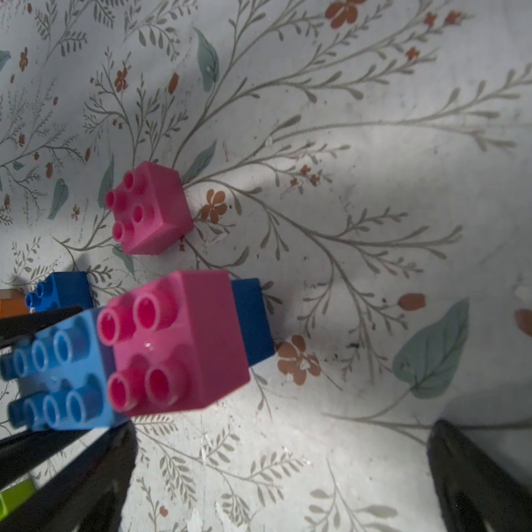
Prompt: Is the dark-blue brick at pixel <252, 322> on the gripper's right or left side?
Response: left

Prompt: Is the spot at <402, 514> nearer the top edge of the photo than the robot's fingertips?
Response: no

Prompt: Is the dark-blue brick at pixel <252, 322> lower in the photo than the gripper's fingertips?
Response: no

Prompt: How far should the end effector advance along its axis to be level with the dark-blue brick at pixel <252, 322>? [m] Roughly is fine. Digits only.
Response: 0.04

